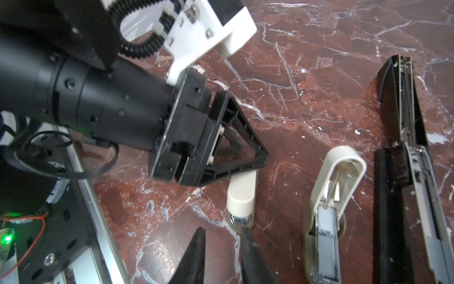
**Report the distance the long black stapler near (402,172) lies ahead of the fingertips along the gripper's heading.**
Still 5.6 centimetres.

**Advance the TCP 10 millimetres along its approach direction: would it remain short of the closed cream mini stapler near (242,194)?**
Yes

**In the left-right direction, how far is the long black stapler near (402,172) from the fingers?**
Something like 16.7 centimetres right.

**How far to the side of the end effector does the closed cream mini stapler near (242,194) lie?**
Should be 1.7 centimetres right.

